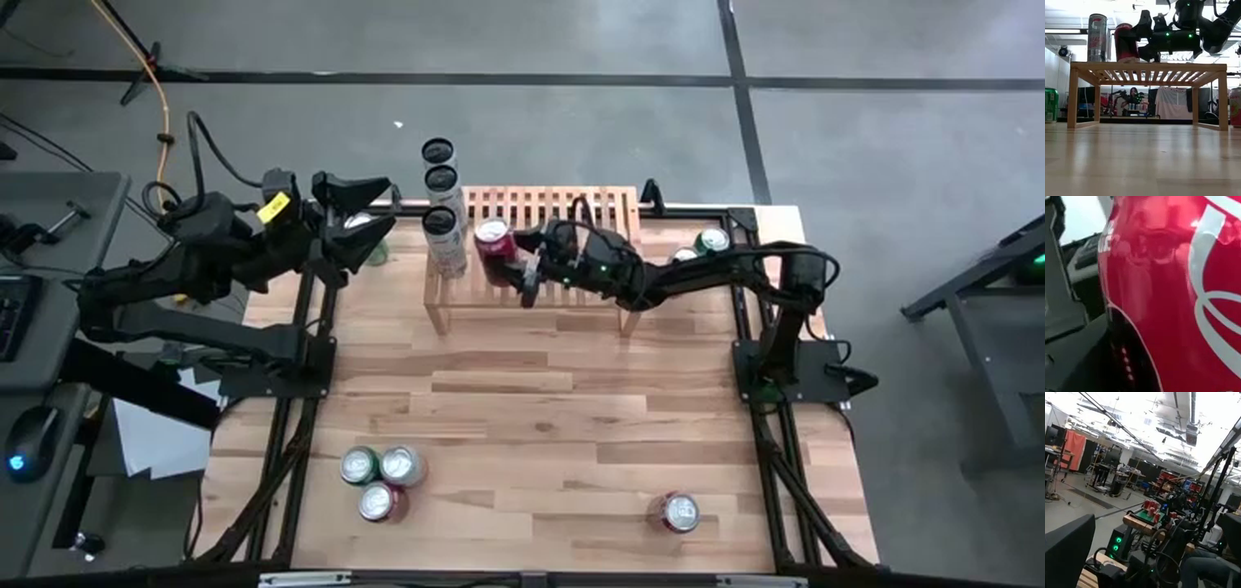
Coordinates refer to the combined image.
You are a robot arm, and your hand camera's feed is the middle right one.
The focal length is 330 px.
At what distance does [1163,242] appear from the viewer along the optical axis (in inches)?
2.87

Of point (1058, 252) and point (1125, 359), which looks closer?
point (1125, 359)

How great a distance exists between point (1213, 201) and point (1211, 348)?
3.3 cm

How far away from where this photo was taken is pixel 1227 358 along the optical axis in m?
0.07

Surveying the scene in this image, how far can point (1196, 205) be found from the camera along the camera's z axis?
73 mm

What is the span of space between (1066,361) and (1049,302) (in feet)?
1.50

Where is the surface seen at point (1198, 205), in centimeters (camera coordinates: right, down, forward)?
(1.3, -2.0, 7.3)

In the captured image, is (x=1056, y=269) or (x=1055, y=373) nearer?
(x=1055, y=373)

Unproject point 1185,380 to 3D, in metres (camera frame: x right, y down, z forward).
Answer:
(0.009, 0.019, 0.072)

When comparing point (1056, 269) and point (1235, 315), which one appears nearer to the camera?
point (1235, 315)

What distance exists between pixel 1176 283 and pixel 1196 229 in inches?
0.50

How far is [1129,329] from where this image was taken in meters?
0.08

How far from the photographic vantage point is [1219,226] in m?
0.07

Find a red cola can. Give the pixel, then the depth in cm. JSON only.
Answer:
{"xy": [1225, 310], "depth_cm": 6.9}

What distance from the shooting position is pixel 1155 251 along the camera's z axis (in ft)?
0.24

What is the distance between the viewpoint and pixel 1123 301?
80 mm

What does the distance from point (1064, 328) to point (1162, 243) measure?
1.405 feet

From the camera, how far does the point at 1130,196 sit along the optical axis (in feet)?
0.27
